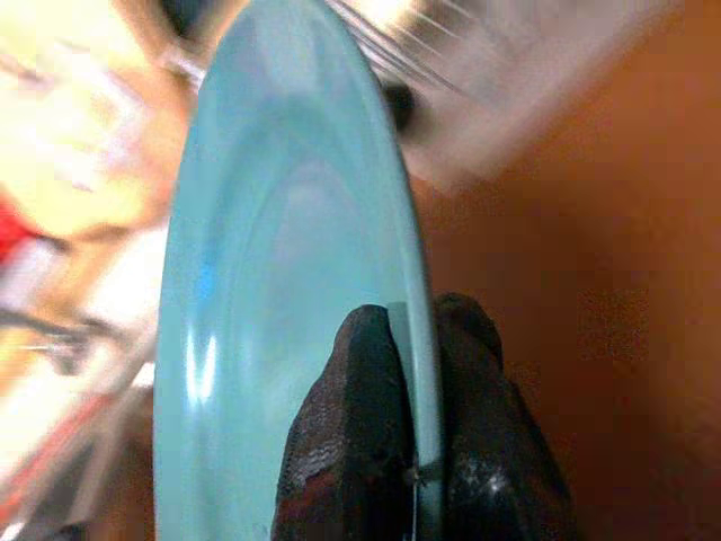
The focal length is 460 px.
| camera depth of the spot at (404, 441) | 6.2cm |
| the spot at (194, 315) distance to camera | 22.2cm |
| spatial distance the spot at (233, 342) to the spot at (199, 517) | 7.5cm |
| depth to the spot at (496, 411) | 6.2cm |
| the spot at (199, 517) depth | 19.3cm |
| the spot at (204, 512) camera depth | 19.3cm |
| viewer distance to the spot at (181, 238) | 21.7cm |
